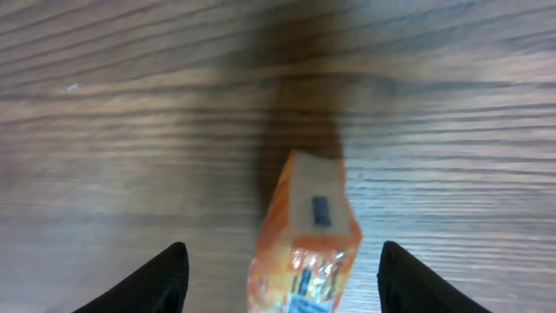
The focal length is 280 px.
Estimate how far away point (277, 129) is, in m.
0.122
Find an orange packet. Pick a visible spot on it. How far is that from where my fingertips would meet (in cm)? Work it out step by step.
Where the fingertips would meet: at (276, 257), depth ≈ 9.5 cm
Orange packet: at (309, 236), depth ≈ 9.1 cm
Ahead = object depth − fingertip depth = 9.1 − 9.5 = -0.4 cm
Right of the fingertips ≈ 1.1 cm
Down from the fingertips ≈ -0.8 cm
Total distance = √(ahead² + right² + down²) = √((-0.4)² + 1.1² + (-0.8)²) = 1.4 cm
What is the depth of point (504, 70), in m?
0.098
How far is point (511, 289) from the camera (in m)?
0.142
